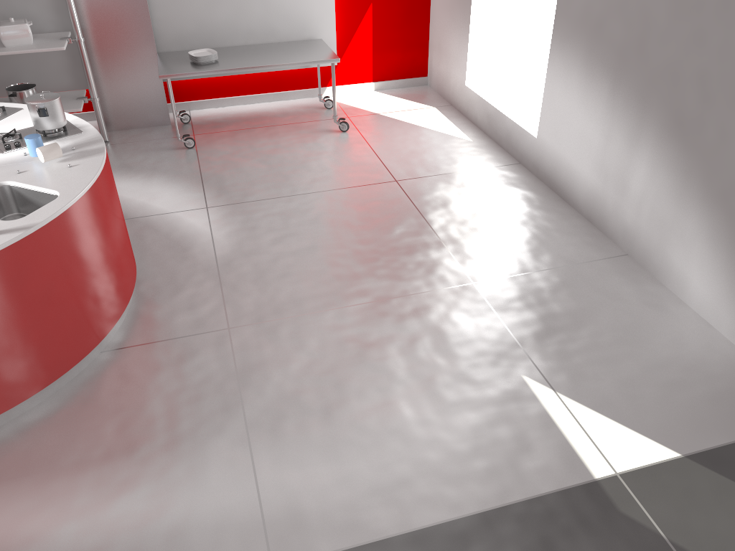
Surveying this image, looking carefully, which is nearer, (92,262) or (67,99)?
(92,262)

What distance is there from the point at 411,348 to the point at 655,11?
7.67ft

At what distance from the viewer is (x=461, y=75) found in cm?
621

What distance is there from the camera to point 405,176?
17.0 feet

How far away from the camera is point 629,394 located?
10.3ft

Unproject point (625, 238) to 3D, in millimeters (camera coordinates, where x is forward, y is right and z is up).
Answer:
(4186, 1697, 243)

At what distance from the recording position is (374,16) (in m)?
6.56

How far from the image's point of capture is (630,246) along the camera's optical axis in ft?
13.6

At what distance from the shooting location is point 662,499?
8.67 ft

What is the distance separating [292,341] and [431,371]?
2.57 feet

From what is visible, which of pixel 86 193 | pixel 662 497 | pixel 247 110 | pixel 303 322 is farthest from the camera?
pixel 247 110

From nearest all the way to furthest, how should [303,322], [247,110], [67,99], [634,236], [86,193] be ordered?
[86,193], [303,322], [634,236], [67,99], [247,110]

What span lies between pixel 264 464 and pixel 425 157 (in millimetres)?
3404

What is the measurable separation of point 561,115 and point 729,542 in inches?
122

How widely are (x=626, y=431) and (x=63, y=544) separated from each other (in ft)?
8.06

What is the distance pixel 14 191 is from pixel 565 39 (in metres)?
3.61

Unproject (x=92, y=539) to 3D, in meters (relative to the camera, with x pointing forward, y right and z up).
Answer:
(2.52, -1.09, -1.04)

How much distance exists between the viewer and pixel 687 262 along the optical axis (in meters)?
3.67

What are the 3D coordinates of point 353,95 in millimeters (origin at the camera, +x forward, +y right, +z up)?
(6844, -150, 1933)

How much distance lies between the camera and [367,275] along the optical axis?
4.02m

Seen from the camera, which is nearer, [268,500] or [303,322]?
[268,500]

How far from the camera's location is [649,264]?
3995mm

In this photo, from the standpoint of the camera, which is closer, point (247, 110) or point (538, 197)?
point (538, 197)
